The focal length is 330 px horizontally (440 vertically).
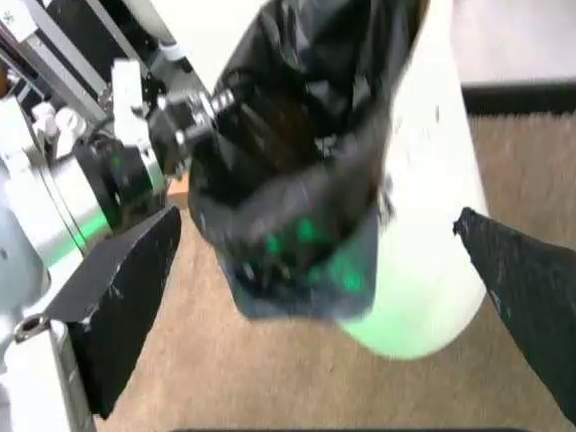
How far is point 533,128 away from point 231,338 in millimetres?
609

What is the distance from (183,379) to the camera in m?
0.667

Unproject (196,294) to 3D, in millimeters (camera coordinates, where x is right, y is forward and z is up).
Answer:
(-211, 755, -136)

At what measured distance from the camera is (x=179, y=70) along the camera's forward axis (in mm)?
1373

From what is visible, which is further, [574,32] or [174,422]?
[174,422]

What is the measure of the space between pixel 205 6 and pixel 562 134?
713 mm

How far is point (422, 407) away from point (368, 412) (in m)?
0.076

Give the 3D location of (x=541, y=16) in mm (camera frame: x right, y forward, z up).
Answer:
(349, 449, 206)

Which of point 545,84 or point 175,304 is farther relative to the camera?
point 175,304

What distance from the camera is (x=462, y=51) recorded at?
53.3cm

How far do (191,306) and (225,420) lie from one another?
0.226 meters

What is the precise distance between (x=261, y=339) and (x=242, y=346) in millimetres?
43

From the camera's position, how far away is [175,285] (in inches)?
31.76

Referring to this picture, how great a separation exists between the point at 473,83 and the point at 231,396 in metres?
0.594

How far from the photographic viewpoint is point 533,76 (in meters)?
0.506

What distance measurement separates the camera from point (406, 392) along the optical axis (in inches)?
18.53

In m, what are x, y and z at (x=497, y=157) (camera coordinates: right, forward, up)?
(0.354, 0.553, 0.074)

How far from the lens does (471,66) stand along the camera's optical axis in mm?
543

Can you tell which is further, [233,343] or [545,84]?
[233,343]

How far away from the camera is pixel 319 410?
20.25 inches

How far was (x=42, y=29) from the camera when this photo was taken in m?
1.015

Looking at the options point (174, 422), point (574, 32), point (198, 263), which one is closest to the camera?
point (574, 32)

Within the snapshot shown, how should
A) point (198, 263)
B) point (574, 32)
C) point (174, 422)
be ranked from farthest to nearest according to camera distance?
point (198, 263)
point (174, 422)
point (574, 32)
